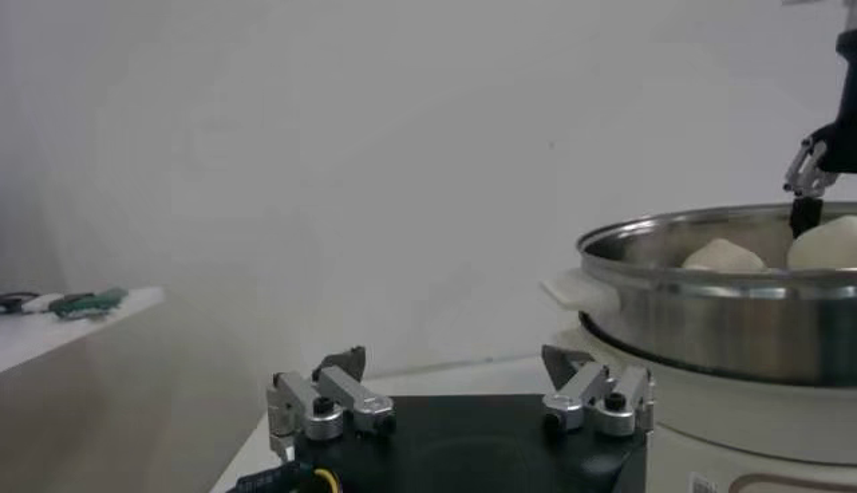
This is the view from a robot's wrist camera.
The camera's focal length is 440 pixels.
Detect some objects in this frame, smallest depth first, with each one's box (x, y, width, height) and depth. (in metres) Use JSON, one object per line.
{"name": "metal steamer basket", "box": [545, 205, 312, 182], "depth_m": 0.261}
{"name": "white electric steamer pot", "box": [544, 205, 313, 288], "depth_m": 0.276}
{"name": "green object", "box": [51, 288, 78, 32], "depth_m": 0.489}

